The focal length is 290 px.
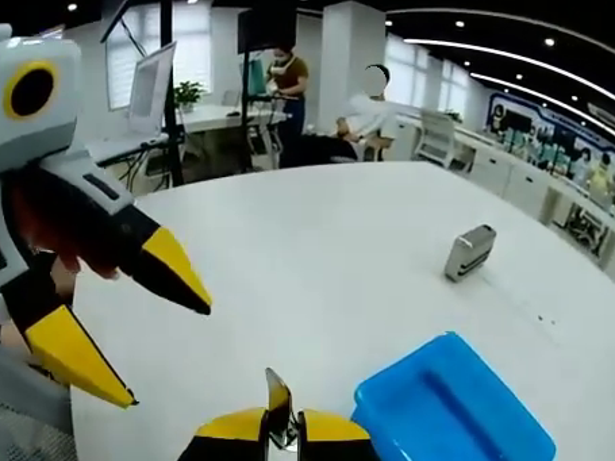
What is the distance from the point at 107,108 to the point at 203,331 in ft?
13.821

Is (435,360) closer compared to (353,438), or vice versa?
(353,438)

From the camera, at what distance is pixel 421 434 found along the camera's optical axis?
184 mm

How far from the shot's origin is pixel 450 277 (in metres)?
0.392

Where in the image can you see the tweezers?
[277, 402]

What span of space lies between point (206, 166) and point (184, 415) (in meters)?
2.413

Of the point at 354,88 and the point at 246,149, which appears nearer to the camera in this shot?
the point at 246,149

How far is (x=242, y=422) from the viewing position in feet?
0.253

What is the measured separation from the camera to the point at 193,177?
2224 mm

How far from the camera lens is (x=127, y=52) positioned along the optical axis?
2.756 m

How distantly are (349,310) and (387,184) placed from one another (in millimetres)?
494

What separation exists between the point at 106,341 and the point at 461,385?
1.197 ft

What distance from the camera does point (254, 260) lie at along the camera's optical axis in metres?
0.388

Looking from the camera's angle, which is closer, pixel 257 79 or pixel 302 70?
pixel 257 79

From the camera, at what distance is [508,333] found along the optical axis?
0.974ft

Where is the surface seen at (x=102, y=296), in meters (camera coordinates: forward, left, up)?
(0.290, 0.263, -0.078)

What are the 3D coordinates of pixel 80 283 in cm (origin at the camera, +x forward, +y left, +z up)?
(30.4, 31.9, -6.4)

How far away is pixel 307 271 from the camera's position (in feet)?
1.236
